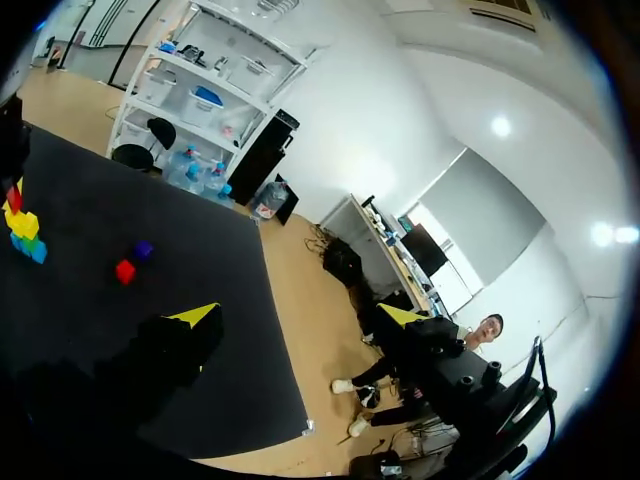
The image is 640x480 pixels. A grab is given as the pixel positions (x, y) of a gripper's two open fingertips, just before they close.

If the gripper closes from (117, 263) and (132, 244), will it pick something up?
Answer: No

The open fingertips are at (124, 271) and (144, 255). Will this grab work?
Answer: No

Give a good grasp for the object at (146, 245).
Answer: [[131, 249], [155, 256]]

